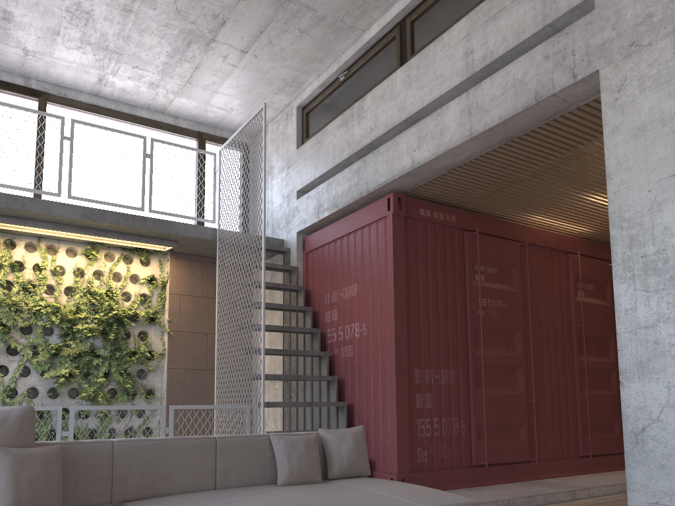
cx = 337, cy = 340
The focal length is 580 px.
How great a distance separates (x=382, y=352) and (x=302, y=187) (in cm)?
273

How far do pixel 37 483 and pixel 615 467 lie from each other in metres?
7.11

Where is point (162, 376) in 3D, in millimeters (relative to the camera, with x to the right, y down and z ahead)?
(-2355, 491, 7778)

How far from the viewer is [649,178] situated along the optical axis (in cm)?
361

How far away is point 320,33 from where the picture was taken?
6.46m

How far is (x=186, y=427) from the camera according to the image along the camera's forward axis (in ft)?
25.2

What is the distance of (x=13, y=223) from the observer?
6.36 meters

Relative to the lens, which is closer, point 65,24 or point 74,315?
point 65,24

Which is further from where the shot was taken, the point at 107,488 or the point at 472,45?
the point at 472,45

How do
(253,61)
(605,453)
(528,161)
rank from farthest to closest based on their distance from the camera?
(605,453)
(253,61)
(528,161)

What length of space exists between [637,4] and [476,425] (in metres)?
4.06

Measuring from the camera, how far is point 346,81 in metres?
6.92

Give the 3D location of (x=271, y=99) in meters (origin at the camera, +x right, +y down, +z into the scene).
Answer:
(-0.90, -3.26, 7.82)

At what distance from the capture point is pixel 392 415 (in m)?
5.82

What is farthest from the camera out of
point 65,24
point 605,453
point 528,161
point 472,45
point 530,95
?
point 605,453

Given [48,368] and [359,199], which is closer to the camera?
[359,199]

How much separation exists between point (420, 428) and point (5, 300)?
4991 millimetres

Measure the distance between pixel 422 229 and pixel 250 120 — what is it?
2314 millimetres

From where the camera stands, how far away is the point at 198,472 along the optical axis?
11.7ft

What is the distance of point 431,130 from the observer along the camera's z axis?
540cm

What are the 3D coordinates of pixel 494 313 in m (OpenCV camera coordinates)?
(1.81, -0.31, 6.66)

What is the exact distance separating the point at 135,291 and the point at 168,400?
1508 mm

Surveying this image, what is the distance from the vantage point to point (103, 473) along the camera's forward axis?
10.7ft
